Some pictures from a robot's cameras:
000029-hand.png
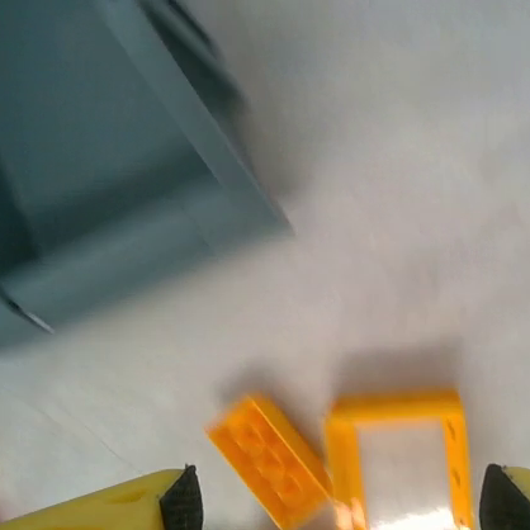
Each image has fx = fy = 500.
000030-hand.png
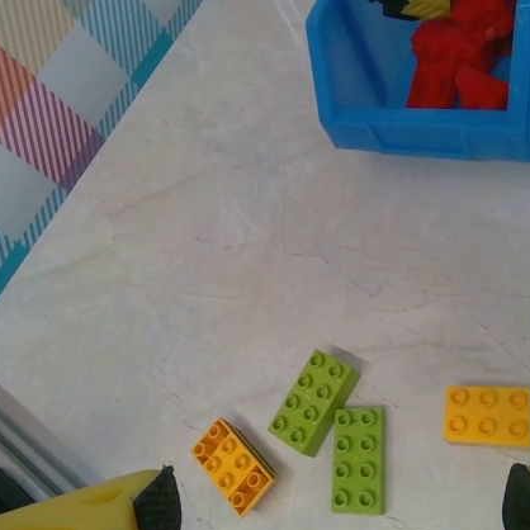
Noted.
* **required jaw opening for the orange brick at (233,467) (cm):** 3.2
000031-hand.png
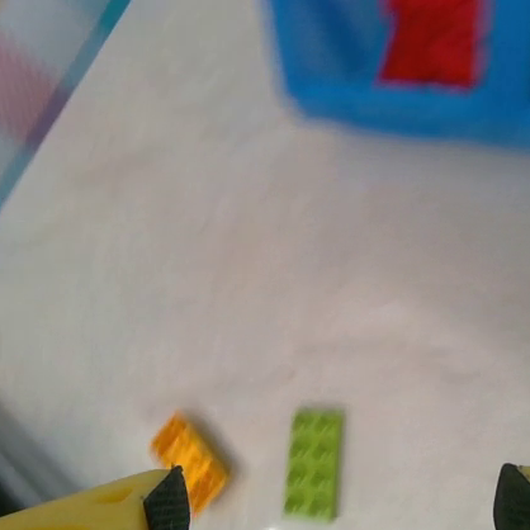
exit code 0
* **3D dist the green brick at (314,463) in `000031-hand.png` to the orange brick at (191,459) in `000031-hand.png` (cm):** 8.5
